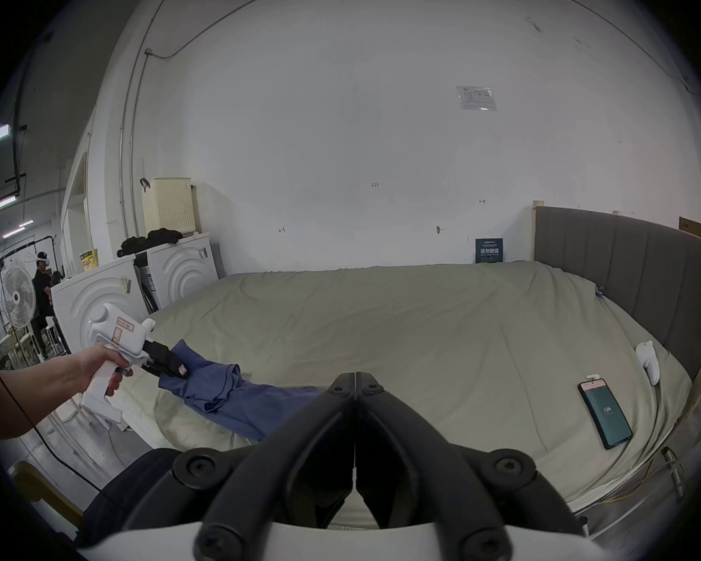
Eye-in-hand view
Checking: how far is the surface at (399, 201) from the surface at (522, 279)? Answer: 77.0cm
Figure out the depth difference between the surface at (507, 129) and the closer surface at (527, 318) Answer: 39.4cm
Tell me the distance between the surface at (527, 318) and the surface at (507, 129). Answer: 113.5cm
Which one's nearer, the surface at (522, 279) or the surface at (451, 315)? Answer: the surface at (451, 315)
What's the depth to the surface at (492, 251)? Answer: 114.5cm
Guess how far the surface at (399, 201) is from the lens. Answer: 120.4cm
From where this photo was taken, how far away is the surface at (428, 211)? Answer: 118.2cm
